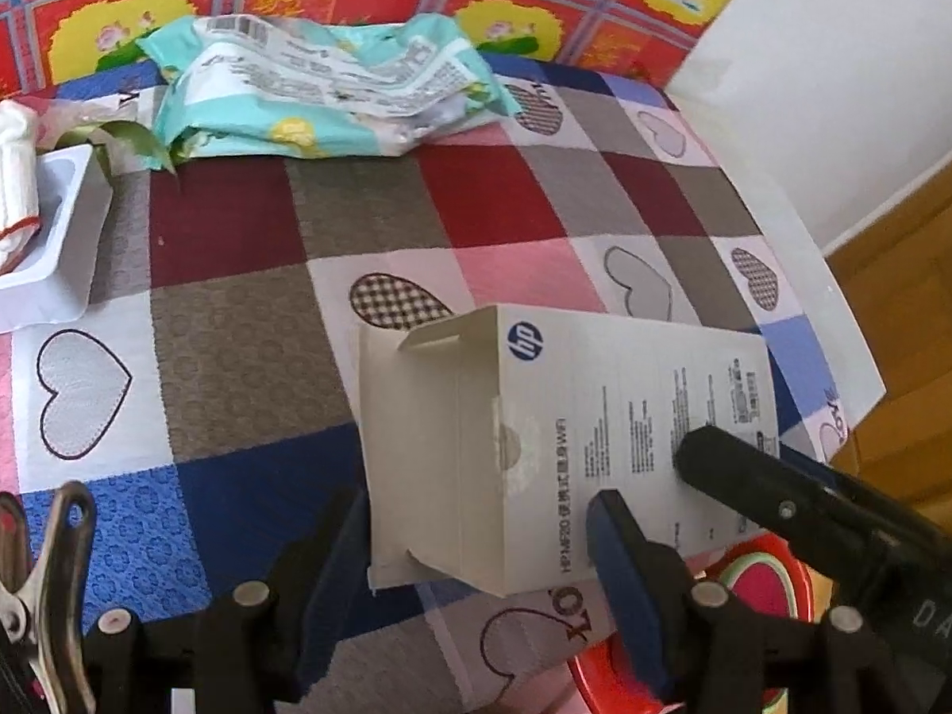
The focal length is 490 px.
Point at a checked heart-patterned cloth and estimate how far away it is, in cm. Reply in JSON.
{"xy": [198, 395], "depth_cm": 16.2}
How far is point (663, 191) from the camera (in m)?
0.325
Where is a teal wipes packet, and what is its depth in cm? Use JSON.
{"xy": [290, 86], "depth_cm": 19.5}
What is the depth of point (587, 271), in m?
0.258
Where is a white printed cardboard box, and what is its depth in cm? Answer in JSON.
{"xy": [595, 417], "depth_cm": 12.2}
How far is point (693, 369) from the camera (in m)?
0.143
